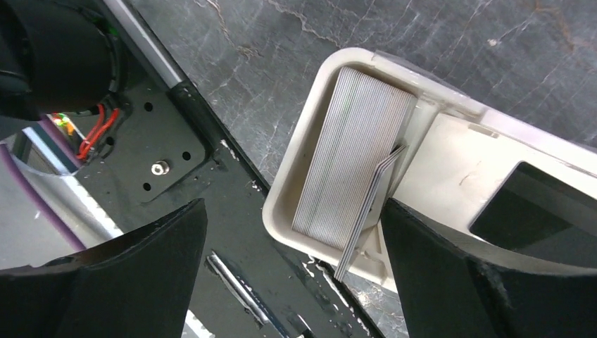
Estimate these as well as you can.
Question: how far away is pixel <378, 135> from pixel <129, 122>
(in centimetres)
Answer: 16.5 centimetres.

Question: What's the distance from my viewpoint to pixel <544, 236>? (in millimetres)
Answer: 191 millimetres.

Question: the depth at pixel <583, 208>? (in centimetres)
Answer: 18.3 centimetres.

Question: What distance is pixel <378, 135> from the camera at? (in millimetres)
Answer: 140 millimetres.

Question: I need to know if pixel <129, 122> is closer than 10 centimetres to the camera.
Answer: No.

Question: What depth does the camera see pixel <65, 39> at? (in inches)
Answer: 6.1 inches.

